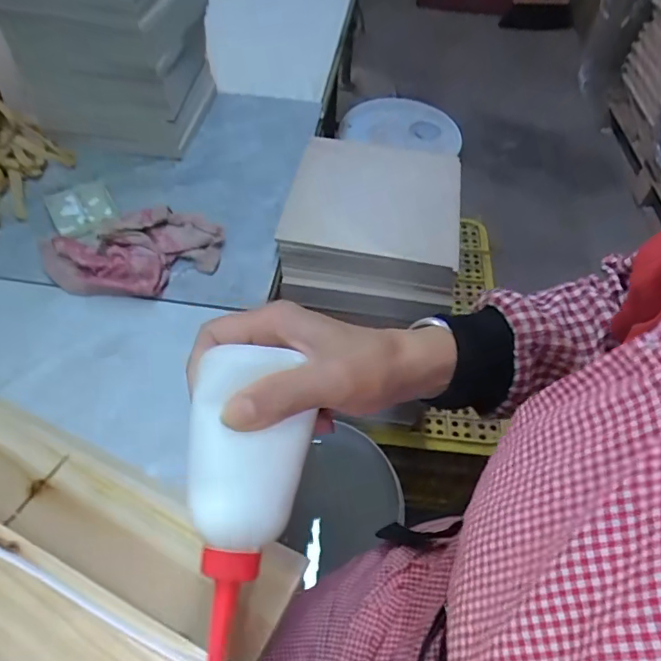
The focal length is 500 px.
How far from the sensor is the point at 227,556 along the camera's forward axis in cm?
24.6

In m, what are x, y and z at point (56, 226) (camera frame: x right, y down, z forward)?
(-0.308, -0.117, 0.568)

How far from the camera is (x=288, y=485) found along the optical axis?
0.259 meters

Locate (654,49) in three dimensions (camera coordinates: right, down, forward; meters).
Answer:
(1.114, -0.967, 1.736)

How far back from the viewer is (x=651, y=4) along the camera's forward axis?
1767 millimetres

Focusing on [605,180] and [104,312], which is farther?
[605,180]

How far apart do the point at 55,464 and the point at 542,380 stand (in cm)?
36.5

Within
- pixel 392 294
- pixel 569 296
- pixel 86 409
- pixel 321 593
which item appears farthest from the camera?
pixel 392 294

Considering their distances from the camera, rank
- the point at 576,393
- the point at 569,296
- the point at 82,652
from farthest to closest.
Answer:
the point at 569,296 > the point at 82,652 > the point at 576,393

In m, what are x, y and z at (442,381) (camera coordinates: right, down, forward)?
(0.070, 0.032, 0.317)

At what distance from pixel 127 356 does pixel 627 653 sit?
0.427m

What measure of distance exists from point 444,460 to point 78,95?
790 mm

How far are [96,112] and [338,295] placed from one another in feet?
1.204

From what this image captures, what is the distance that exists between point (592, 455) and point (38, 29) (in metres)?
0.649

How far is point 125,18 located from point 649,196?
1709 mm

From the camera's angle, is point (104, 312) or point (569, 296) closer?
point (569, 296)

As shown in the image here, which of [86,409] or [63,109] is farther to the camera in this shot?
[63,109]

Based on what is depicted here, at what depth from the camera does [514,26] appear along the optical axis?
7.384 feet

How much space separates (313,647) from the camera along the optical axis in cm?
44.6

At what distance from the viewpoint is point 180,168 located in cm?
64.6

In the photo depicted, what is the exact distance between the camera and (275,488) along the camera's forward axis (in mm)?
257

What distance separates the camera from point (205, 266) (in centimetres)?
53.2

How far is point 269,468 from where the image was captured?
25.7cm
